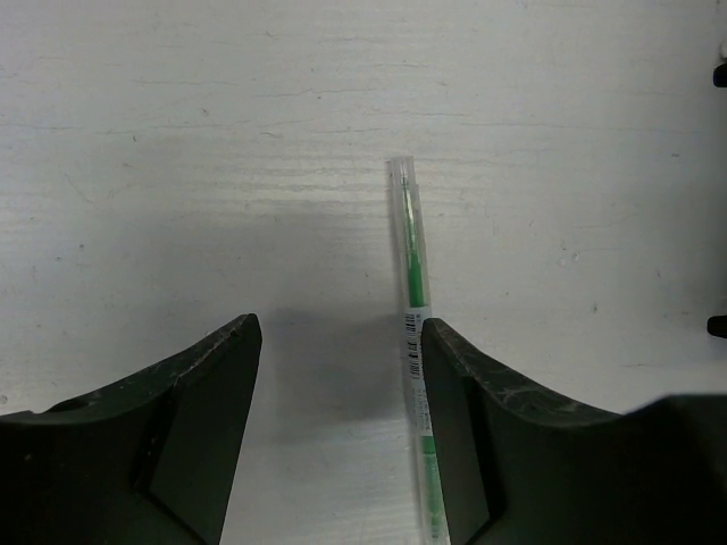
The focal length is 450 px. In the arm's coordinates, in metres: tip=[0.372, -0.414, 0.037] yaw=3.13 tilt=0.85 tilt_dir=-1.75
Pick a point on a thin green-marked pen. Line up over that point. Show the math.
Thin green-marked pen: at (407, 212)
Where the gripper would land: (333, 321)
Gap right in the image ≈ 0.027 m
Gap up in the image ≈ 0.039 m
Image right, in the arm's axes = (cos(yaw), sin(yaw)) = (cos(3.13), sin(3.13)) = (-1.000, 0.012)
Image up, in the arm's axes = (-sin(yaw), cos(yaw)) = (-0.012, -1.000)
Move = gap right × image right + gap up × image up = 0.027 × (-1.000, 0.012) + 0.039 × (-0.012, -1.000) = (-0.027, -0.039) m
Goal = tip + move = (0.372, -0.414) + (-0.027, -0.039) = (0.345, -0.453) m
Length of the move = √((-0.027)² + (-0.039)²) = 0.047 m
Lined up before the move (within 0.02 m)? 0.047 ≥ 0.02, so no
